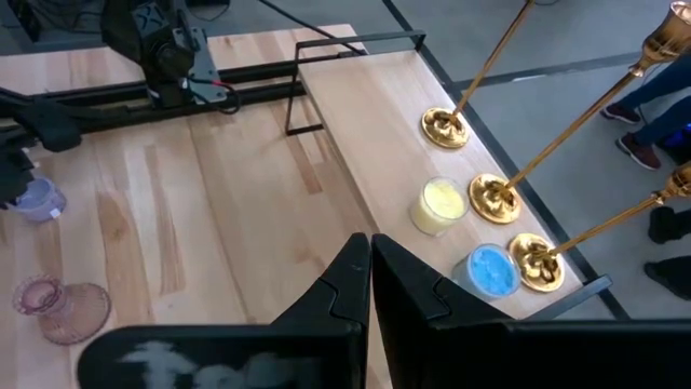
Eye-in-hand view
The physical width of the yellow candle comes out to 6.3 cm.
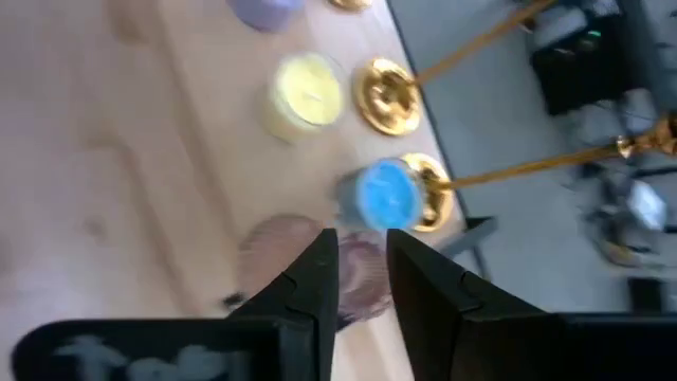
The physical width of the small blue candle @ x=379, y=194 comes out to 5.9 cm.
